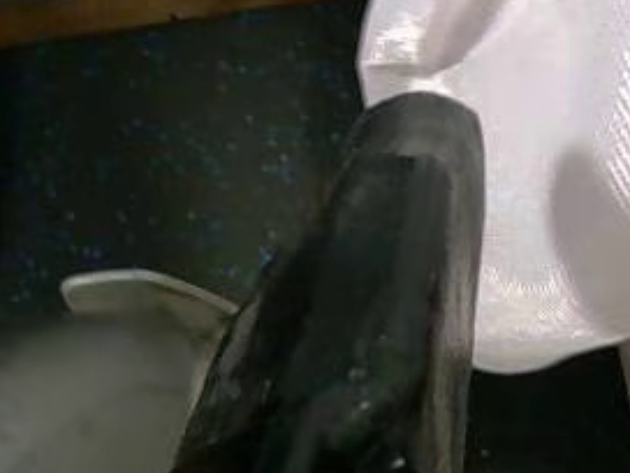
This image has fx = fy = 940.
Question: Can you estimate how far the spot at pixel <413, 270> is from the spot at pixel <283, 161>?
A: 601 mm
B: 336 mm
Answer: A: 601 mm

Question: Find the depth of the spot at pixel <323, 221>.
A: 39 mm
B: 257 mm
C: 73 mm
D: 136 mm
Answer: C: 73 mm

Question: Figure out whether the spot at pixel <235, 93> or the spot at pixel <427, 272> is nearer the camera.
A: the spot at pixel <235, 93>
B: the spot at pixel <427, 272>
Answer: B: the spot at pixel <427, 272>

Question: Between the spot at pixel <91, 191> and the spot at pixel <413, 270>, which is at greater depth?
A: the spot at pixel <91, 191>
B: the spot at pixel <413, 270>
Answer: A: the spot at pixel <91, 191>

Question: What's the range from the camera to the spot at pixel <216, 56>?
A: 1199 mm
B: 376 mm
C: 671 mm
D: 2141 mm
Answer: C: 671 mm

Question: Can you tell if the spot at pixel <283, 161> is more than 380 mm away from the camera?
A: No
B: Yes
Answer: B: Yes

